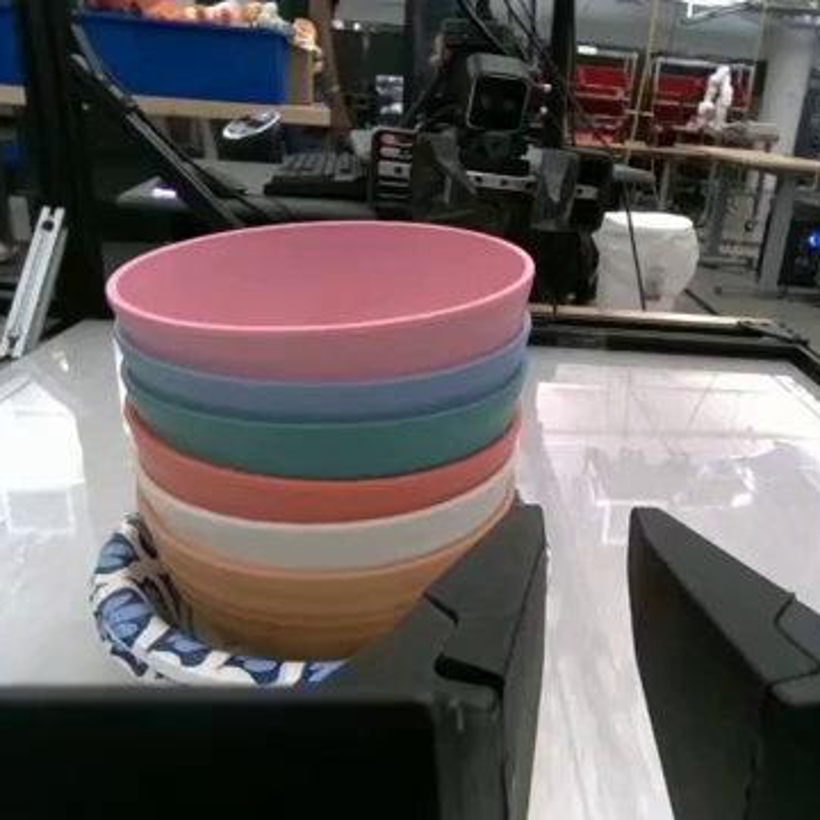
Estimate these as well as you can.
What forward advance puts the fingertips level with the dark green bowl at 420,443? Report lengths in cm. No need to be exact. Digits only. 12
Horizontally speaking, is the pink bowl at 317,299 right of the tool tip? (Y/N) N.
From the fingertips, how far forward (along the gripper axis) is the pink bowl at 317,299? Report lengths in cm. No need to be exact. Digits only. 24
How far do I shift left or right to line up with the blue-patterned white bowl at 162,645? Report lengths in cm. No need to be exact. left by 13
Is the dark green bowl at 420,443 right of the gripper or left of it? left
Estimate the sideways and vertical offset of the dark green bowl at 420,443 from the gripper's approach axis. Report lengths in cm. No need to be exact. left by 4; down by 4
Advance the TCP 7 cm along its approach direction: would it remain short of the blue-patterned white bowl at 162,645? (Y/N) Y.
